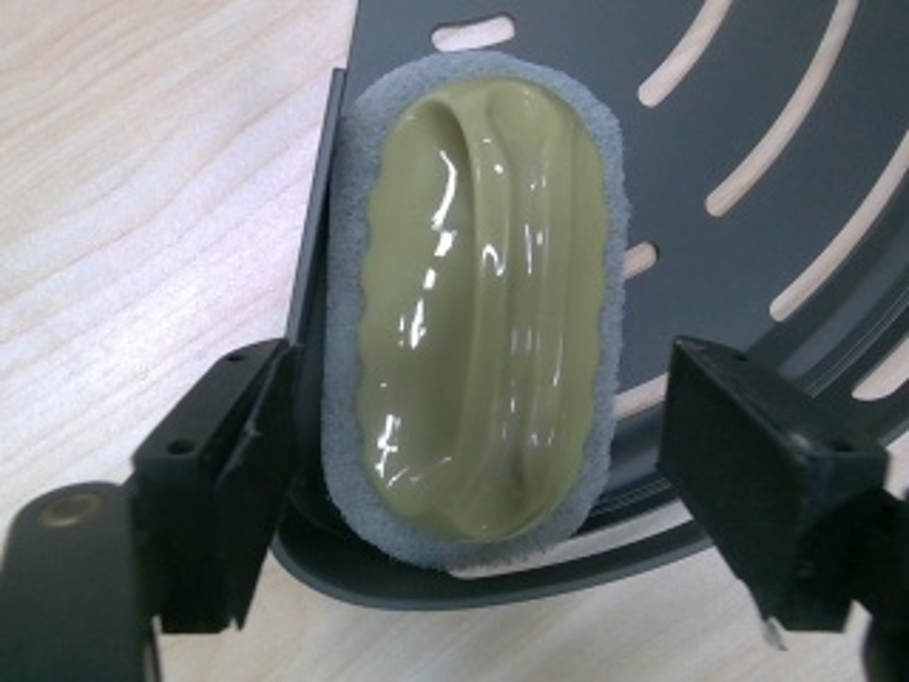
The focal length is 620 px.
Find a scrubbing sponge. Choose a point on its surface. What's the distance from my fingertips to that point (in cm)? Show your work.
Where the fingertips would meet: at (476, 376), depth ≈ 11.2 cm
Scrubbing sponge: at (430, 538), depth ≈ 16.0 cm
Ahead = object depth - fingertip depth = 16.0 - 11.2 = 4.8 cm
Right of the fingertips ≈ -0.7 cm
Down from the fingertips ≈ 4.5 cm
Distance = √(ahead² + right² + down²) = √(4.8² + (-0.7)² + 4.5²) = 6.6 cm
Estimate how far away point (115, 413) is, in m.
0.174
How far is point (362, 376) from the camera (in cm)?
15.3
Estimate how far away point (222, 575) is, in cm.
7.2
